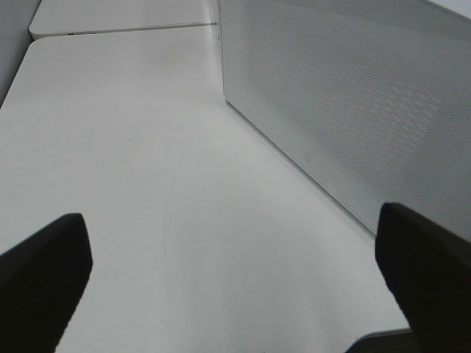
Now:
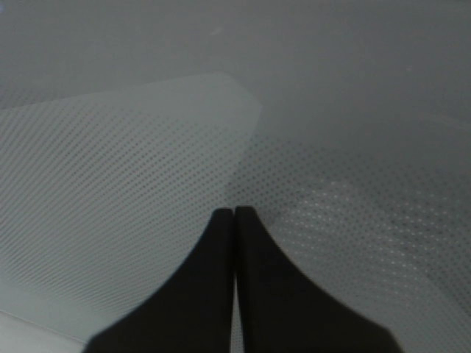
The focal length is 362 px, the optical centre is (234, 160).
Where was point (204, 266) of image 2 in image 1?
on the gripper
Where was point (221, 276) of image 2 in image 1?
on the gripper
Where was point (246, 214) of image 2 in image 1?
on the gripper
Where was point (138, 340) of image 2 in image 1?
on the gripper
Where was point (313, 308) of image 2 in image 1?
on the gripper
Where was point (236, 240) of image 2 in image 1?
on the gripper
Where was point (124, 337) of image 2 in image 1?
on the gripper
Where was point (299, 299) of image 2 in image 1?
on the gripper
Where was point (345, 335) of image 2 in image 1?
on the gripper
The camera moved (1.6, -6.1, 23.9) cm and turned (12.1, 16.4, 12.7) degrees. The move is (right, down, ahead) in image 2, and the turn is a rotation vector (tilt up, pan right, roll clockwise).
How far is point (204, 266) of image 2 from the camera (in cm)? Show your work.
In image 1: it moves with the camera, so can't triangulate
Estimated depth ≈ 8.3 cm
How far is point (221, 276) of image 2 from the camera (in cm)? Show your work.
In image 1: it moves with the camera, so can't triangulate
Estimated depth ≈ 7.9 cm
